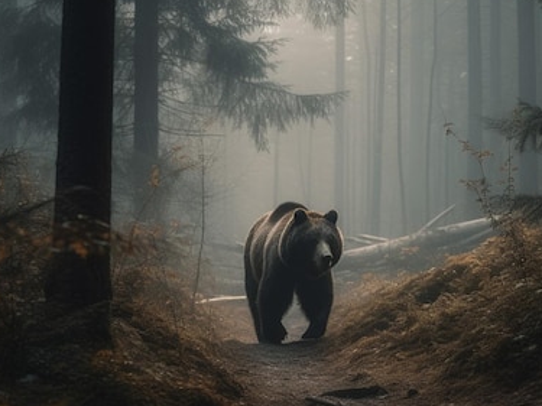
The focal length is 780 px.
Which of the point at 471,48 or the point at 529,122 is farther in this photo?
the point at 471,48

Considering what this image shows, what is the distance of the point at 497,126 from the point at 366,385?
22.9 feet

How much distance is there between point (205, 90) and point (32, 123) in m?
5.40

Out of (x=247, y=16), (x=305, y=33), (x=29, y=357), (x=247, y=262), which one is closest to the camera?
(x=29, y=357)

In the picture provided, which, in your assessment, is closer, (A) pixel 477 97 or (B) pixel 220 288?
(B) pixel 220 288

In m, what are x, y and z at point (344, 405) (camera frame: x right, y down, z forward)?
(0.75, 2.05, 7.90)

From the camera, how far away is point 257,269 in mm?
15371

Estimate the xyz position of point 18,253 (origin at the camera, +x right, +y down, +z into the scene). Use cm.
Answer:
(-215, 43, 674)

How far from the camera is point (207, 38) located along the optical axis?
21402mm

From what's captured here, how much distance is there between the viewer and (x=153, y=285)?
35.0 feet

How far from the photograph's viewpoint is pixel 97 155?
7110 millimetres

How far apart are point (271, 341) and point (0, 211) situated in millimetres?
7016

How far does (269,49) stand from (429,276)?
1159 centimetres

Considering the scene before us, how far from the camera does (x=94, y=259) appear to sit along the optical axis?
276 inches

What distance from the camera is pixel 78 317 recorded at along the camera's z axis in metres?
6.44

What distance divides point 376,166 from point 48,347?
4842 centimetres

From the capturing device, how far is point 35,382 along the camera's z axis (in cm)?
527

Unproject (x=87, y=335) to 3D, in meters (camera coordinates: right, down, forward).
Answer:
(-1.45, 1.05, 6.24)

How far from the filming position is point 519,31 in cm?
3702

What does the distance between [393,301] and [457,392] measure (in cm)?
506

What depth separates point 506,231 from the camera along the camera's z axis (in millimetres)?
10653

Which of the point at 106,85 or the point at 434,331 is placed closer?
the point at 106,85

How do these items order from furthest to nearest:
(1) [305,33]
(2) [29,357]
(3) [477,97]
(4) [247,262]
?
(1) [305,33] > (3) [477,97] > (4) [247,262] > (2) [29,357]
